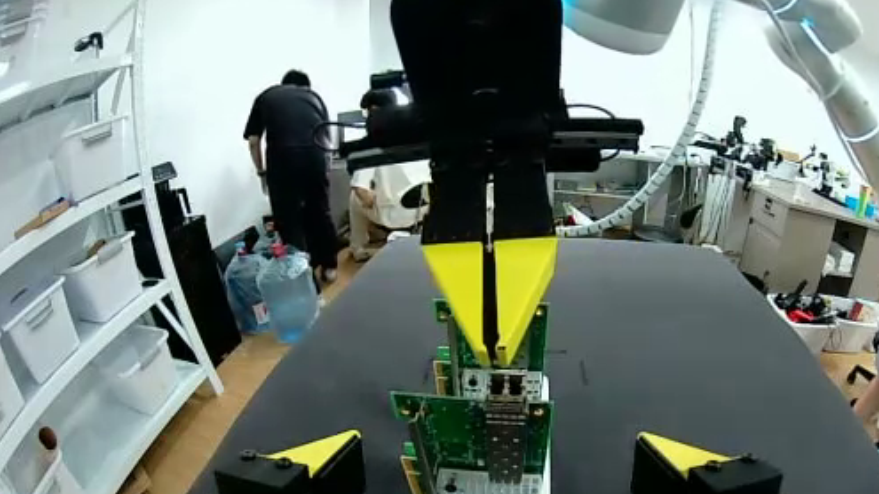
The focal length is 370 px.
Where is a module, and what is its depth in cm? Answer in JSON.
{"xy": [473, 461], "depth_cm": 15.9}
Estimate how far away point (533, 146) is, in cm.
15.0
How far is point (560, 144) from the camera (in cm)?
15.8
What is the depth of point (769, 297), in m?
1.603
